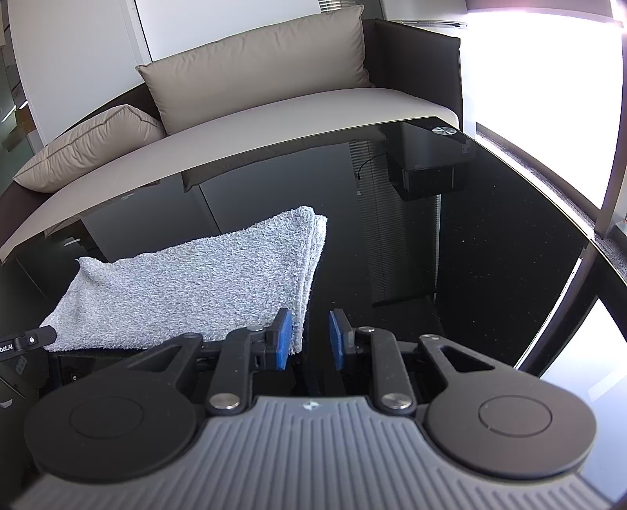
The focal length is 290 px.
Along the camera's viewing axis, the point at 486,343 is 0.148 m out.
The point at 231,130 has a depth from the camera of 0.910 m.
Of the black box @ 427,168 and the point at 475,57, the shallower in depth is the black box @ 427,168.
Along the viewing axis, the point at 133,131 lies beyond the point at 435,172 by 0.760 m.
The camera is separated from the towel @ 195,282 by 0.217 m.
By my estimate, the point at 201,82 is 1.055 m from the camera.
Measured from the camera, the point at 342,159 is 0.388 m away.
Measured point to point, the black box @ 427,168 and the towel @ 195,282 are 0.286 m apart.
